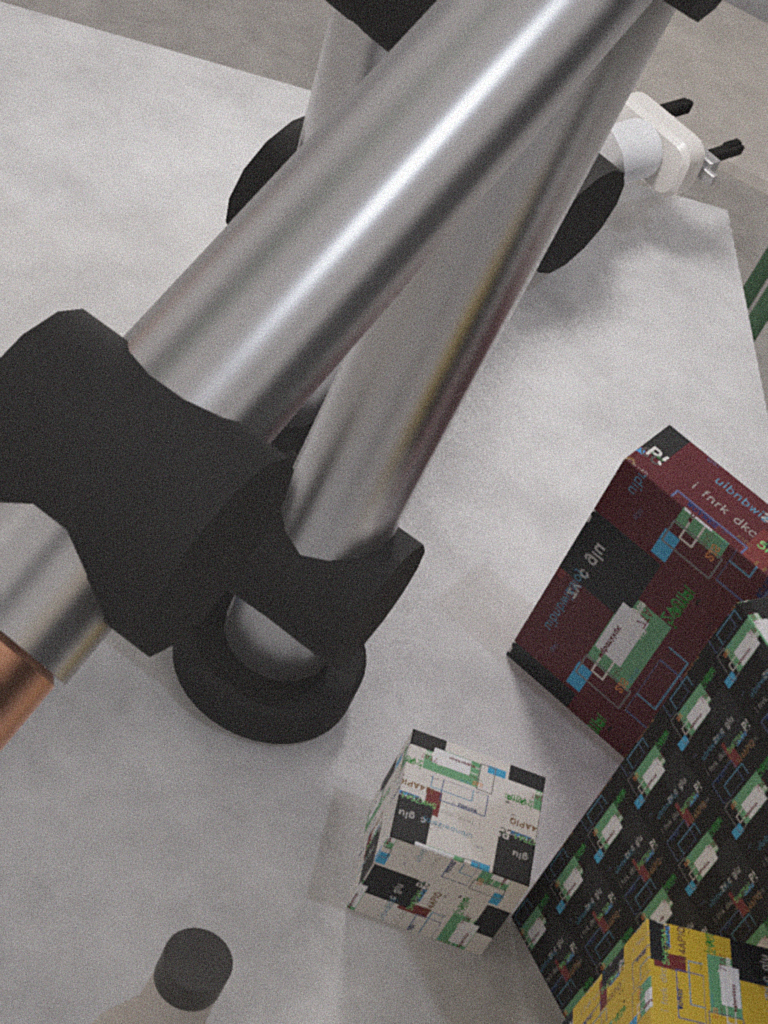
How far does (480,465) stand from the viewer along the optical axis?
1433 mm

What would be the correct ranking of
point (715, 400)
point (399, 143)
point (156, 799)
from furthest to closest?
point (715, 400)
point (156, 799)
point (399, 143)

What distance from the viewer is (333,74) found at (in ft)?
3.713

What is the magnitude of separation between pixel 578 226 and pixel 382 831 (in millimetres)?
602

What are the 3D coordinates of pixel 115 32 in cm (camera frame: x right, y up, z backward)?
(-44.6, 79.7, -323.4)

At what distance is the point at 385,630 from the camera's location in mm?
1292

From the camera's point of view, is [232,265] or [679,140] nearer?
[232,265]

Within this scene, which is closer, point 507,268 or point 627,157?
point 507,268

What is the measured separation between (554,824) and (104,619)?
23.05 inches

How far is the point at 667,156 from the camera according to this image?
161.2 cm

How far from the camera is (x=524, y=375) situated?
4.990 ft

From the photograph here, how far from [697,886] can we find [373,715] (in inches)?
11.41

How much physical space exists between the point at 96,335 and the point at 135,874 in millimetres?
475

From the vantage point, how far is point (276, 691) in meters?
1.181

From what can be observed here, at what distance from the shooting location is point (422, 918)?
1129 millimetres

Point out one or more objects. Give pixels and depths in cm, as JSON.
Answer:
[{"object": "box", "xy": [448, 843], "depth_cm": 109.1}]

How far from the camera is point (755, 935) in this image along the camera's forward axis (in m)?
0.980

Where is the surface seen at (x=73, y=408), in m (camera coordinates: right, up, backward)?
(-0.110, 0.037, -0.691)
